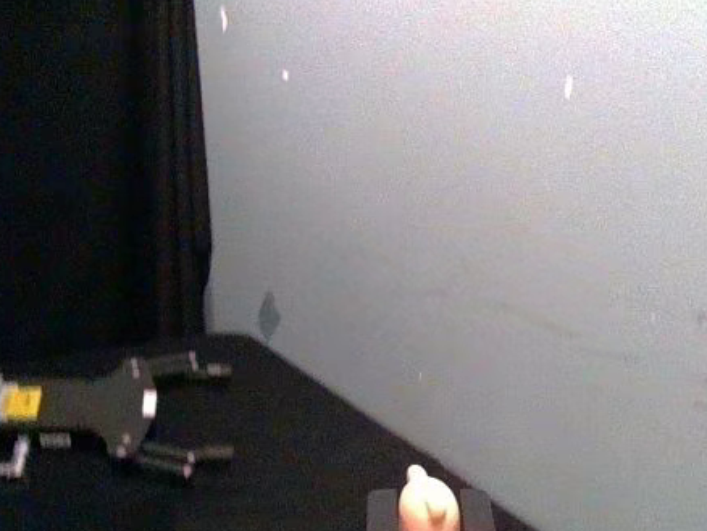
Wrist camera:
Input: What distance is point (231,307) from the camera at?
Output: 1.036 m.
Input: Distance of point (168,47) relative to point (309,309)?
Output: 0.475 m.
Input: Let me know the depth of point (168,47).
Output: 0.999 m.
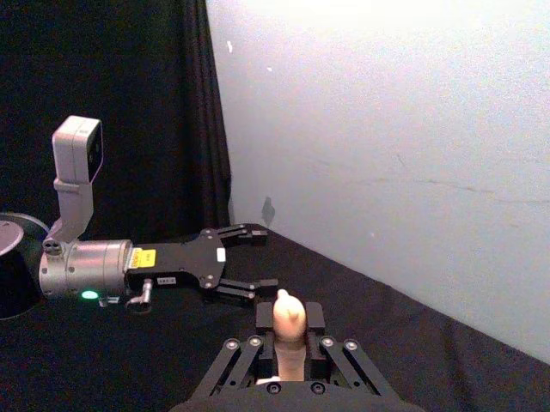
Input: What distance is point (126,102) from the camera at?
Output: 0.861 m.
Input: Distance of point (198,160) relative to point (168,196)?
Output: 0.130 m.
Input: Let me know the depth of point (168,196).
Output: 0.962 m.
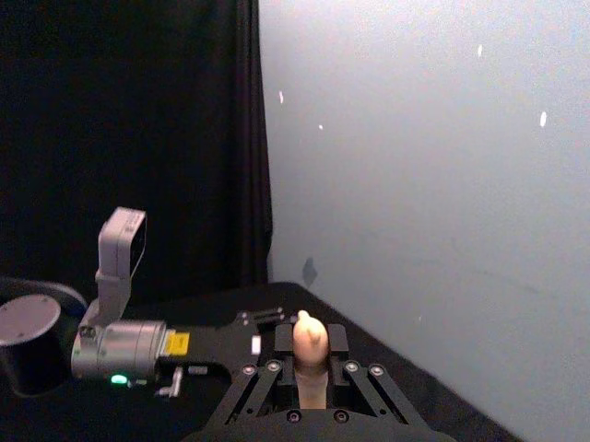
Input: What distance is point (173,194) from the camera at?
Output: 0.925 m.
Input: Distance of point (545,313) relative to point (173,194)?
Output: 0.805 m.
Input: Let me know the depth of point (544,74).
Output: 0.363 m.
